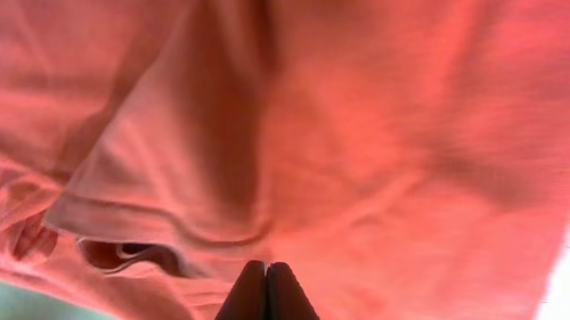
### What's the extra depth of the spot at (87, 304) beyond the spot at (556, 240), in millimetres? Reply in plain English.
119 mm behind.

### What's the extra depth of the spot at (342, 239) beyond the spot at (529, 224), in millimetres? Reply in plain English.
22 mm behind.

### What's the extra depth of the spot at (152, 251) beyond the spot at (397, 42), in millimetres? Reply in plain English.
55 mm behind.

### depth of the spot at (515, 230)
Answer in millimetres. Reply in plain English.
It's roughly 126 mm from the lens.

